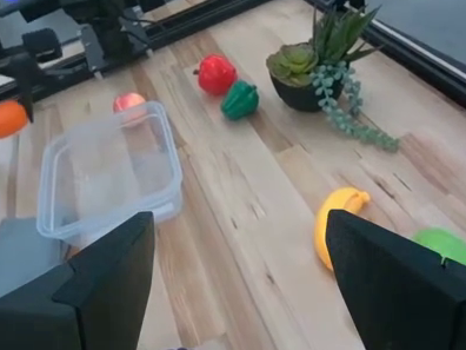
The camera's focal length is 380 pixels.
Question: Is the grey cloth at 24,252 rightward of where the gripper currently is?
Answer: no

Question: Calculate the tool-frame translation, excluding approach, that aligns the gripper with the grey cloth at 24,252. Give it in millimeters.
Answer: left by 229 millimeters, then down by 209 millimeters

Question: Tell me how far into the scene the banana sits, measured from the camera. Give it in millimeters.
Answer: roughly 381 millimeters

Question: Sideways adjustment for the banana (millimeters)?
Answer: right by 132 millimeters

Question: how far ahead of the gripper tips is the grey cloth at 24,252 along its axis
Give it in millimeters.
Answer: roughly 289 millimeters

